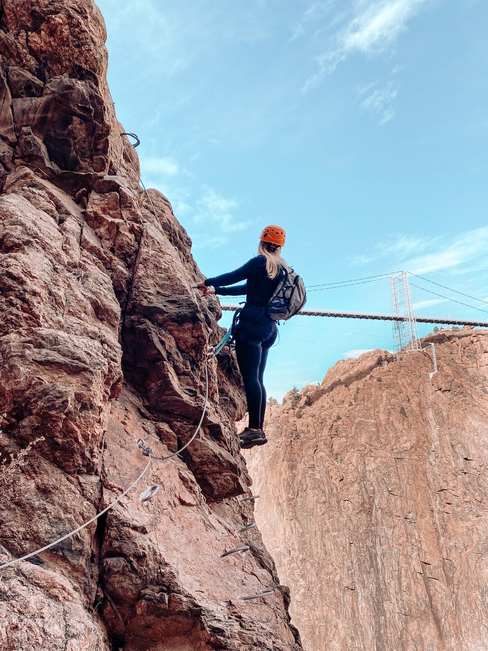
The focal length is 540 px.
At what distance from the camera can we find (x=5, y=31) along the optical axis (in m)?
4.63

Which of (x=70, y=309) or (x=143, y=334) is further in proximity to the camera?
(x=143, y=334)

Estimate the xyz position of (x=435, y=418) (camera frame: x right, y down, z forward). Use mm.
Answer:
(10171, 4959, 28578)

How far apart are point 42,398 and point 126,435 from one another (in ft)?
3.50

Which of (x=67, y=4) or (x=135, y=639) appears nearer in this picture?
(x=135, y=639)

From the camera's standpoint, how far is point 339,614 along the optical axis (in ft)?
75.0

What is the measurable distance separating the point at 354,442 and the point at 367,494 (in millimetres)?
2858

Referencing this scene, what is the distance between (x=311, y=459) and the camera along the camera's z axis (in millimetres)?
28266

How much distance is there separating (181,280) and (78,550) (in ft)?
8.56

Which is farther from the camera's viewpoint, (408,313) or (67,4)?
(408,313)

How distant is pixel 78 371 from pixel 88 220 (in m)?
1.89

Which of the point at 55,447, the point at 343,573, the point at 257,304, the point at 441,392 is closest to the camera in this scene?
the point at 55,447

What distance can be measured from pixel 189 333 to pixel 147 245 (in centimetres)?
91

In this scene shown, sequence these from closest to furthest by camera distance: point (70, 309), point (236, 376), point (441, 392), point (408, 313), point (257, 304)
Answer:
1. point (70, 309)
2. point (257, 304)
3. point (236, 376)
4. point (441, 392)
5. point (408, 313)

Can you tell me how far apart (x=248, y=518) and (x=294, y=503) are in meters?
22.6

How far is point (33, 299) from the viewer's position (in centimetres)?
326

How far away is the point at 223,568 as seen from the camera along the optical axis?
3916 millimetres

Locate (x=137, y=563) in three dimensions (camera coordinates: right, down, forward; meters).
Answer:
(-0.63, 1.41, 3.18)

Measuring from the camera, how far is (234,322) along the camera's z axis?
17.8 feet

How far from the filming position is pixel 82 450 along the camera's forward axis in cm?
312

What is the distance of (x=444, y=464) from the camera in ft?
88.1

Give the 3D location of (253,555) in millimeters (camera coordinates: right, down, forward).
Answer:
(83, 2068, 4840)

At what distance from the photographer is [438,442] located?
1094 inches
